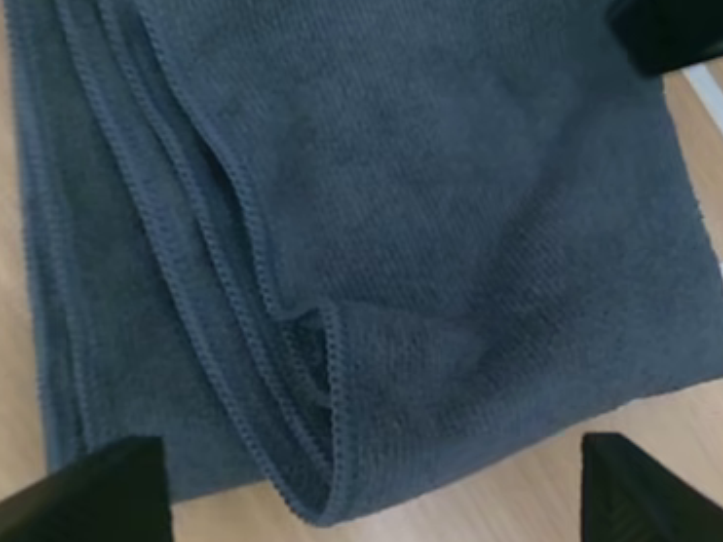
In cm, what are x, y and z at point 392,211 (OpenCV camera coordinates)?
(0.9, -1.7, 21.4)

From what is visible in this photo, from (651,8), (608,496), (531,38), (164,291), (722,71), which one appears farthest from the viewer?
(722,71)

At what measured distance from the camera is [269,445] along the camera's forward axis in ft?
0.625

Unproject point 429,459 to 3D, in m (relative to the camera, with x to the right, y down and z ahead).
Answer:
(0.016, 0.045, 0.179)

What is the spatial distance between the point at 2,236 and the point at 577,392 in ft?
0.518

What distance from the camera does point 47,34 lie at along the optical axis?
0.207 m

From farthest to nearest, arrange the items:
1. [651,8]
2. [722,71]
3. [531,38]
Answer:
[722,71], [531,38], [651,8]

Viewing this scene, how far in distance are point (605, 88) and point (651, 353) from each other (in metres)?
0.086

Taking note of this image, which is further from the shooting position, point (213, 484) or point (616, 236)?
point (616, 236)

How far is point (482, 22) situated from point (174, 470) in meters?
0.156

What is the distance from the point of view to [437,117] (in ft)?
0.737

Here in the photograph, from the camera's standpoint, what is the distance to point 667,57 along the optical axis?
190 mm

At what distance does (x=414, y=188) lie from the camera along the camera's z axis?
8.55 inches

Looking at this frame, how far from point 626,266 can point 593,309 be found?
0.020 m

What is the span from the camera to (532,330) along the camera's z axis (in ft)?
0.668

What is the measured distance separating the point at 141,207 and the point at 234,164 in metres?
0.026

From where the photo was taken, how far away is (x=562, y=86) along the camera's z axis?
0.767 feet

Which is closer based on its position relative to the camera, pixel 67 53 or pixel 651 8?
pixel 651 8

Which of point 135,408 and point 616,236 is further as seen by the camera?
point 616,236

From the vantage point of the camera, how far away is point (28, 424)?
0.659 ft

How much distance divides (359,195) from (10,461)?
4.35 inches

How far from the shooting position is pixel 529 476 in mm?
227

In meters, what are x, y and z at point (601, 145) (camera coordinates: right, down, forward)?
(0.075, -0.040, 0.231)
